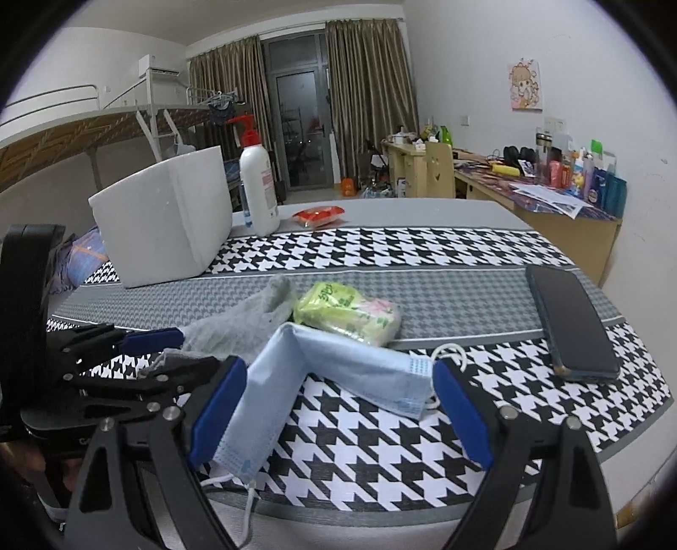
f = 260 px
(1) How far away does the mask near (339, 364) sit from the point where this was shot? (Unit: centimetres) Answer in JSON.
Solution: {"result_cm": 15}
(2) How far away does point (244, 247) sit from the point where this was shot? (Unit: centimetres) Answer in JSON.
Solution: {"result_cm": 37}
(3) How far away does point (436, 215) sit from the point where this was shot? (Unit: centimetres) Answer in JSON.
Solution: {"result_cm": 41}
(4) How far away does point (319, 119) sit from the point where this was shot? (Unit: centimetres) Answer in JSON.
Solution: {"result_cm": 325}
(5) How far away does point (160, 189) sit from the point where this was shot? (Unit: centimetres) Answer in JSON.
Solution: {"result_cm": 24}
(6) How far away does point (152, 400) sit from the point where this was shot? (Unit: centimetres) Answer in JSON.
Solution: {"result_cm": 10}
